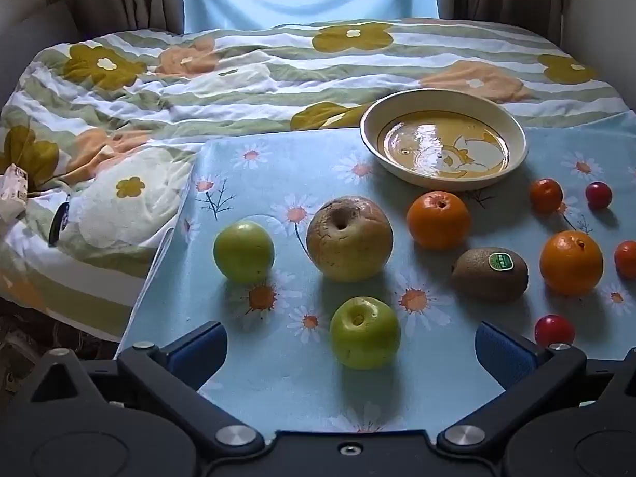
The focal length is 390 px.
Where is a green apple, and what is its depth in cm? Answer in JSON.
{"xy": [363, 325], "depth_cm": 26.0}
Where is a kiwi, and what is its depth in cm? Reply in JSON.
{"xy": [476, 278], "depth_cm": 30.1}
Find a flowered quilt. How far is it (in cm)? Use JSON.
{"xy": [107, 121], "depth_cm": 93.3}
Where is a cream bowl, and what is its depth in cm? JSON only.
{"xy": [398, 105], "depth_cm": 49.2}
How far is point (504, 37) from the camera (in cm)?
116.9
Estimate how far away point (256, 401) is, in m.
0.269
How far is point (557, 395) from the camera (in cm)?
7.6
